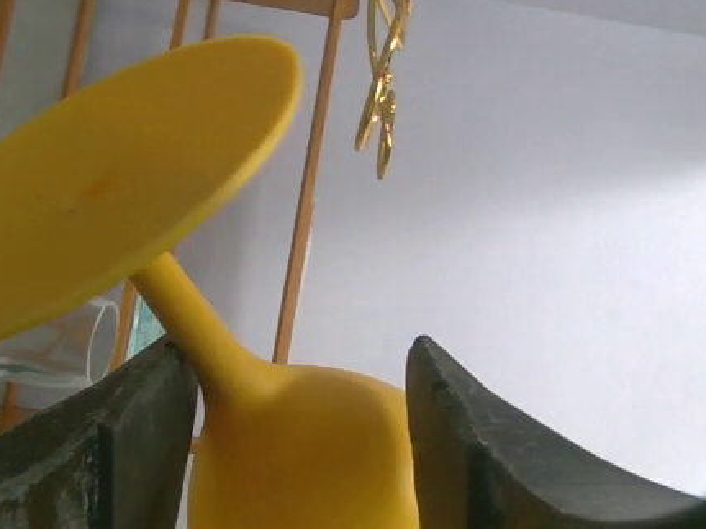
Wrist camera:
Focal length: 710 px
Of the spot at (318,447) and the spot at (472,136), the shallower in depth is the spot at (318,447).
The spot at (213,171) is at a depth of 10 cm.
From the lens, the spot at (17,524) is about 6 cm away.
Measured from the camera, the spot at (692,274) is 91 cm away.
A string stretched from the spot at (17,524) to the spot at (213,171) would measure 5 cm.
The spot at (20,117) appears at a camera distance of 66 cm.
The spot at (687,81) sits 94 cm from the camera.
